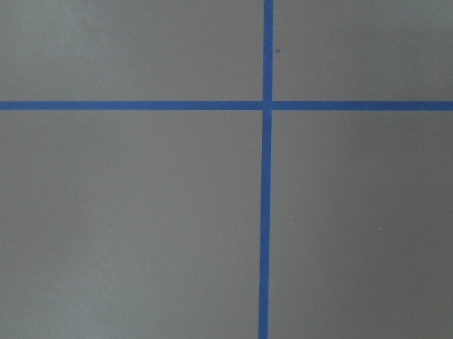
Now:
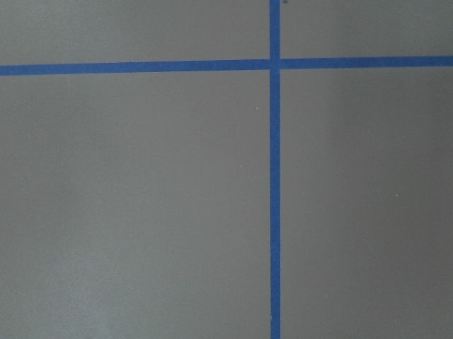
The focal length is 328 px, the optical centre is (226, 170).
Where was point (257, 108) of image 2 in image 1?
[250, 144]
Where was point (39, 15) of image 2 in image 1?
[59, 58]
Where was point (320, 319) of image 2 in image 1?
out of view
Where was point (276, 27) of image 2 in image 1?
[269, 73]
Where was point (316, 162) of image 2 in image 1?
[305, 196]
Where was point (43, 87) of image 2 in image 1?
[59, 121]
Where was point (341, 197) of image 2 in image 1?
[328, 229]
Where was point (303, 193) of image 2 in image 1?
[292, 224]
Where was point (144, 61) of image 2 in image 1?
[150, 100]
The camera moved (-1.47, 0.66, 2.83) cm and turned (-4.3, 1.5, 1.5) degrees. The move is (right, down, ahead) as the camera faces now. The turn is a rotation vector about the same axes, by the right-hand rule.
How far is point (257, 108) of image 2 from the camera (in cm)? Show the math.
Match in image 1: (250, 144)
Lens distortion: small
Without the rotation = (250, 144) rotated by (4.3, -1.5, -1.5) degrees = (241, 119)
Shift in x = 241 - 257 = -16 px
Pixels from centre = 241 - 226 = 15 px
Depth = (focal length * move right - pixels from centre * move ahead) / shift = (328 * (-1.47) - 15 * 2.83) / (-16) = (-482.16 - 42.45) / (-16) = -524.61 / (-16) = 32.8 cm
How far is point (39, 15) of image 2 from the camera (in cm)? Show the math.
Match in image 1: (59, 58)
Lens distortion: small
Without the rotation = (59, 58) rotated by (4.3, -1.5, -1.5) degrees = (40, 33)
Shift in y = 33 - 15 = 18 px
Pixels from centre = 33 - 170 = -137 px
Depth = (focal length * move down - pixels from centre * move ahead) / shift = (328 * 0.66 - (-137) * 2.83) / 18 = (216.48 - (-387.71)) / 18 = 604.19 / 18 = 33.6 cm
